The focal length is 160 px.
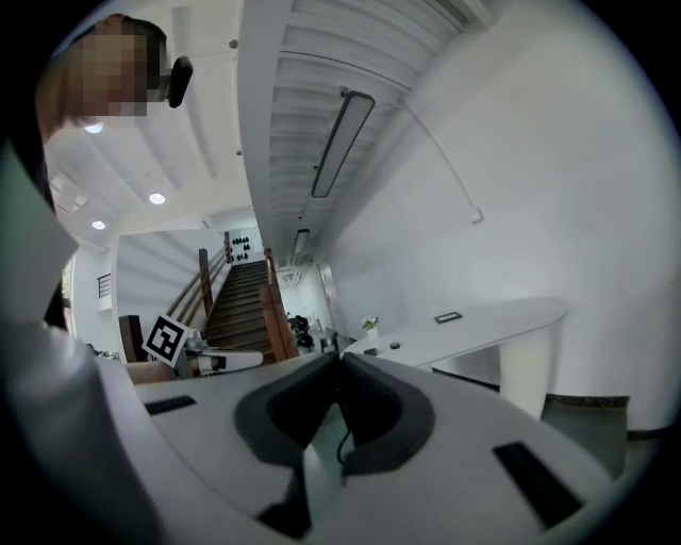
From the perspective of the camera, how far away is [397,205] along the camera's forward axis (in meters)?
1.499

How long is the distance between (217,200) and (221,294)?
3758mm

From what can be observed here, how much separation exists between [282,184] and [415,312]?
7.356 feet

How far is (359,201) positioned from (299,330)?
3447 millimetres

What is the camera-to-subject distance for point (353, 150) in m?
1.623

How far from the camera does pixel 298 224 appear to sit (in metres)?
3.071

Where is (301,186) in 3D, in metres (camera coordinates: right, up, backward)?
(-0.575, 1.215, -2.039)

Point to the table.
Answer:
[490,320]

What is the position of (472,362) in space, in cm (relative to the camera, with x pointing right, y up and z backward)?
(53.1, -36.3, -49.5)

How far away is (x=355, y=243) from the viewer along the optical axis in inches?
95.58

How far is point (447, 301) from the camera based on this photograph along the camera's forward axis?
1187mm

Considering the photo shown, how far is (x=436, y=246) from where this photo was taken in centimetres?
119.8

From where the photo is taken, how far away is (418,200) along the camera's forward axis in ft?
4.117

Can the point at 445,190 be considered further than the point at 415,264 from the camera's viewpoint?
No

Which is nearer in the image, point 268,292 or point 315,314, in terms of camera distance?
point 268,292

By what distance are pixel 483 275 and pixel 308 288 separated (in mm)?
4993

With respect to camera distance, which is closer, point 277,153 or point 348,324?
point 277,153

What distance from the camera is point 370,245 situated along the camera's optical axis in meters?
2.083
